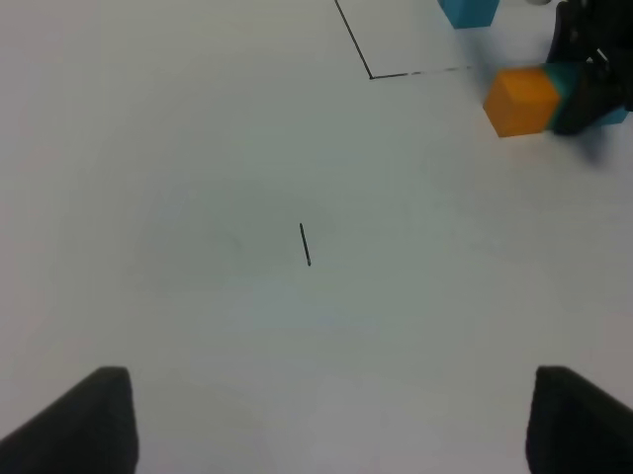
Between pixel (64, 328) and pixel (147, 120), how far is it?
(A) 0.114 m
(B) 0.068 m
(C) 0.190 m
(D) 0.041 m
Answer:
(C) 0.190 m
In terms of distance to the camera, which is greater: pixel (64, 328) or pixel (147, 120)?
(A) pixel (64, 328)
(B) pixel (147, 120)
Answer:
(B) pixel (147, 120)
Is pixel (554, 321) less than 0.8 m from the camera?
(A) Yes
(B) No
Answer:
(A) Yes
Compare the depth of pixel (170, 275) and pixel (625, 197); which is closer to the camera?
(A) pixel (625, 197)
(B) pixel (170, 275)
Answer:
(B) pixel (170, 275)
